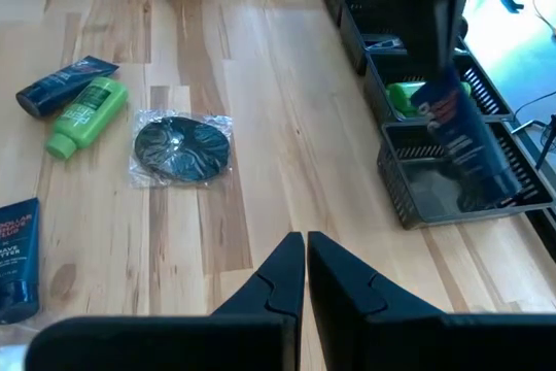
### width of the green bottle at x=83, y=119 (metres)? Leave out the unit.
0.039

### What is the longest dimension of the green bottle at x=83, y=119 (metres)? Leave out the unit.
0.099

